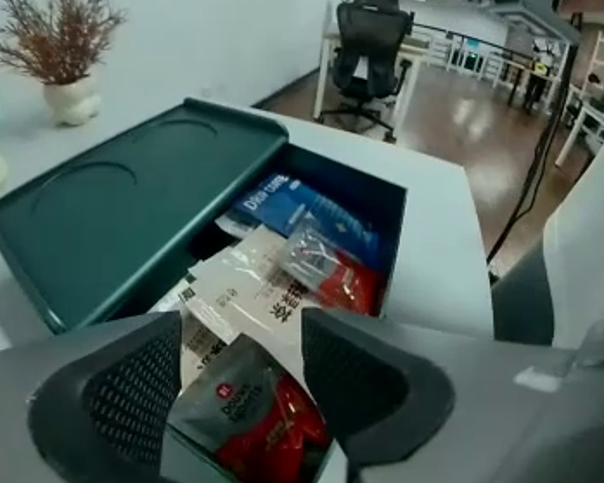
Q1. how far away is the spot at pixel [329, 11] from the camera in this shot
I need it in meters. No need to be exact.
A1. about 2.52 meters

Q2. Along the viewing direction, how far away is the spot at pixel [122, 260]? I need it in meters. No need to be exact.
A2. about 0.12 meters

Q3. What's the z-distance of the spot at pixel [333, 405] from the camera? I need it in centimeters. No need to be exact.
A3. about 11 centimeters

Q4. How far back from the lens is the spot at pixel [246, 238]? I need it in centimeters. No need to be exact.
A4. about 18 centimeters

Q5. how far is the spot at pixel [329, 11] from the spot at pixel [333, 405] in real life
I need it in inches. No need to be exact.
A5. about 149 inches

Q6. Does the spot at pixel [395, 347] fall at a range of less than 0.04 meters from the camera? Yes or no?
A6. no

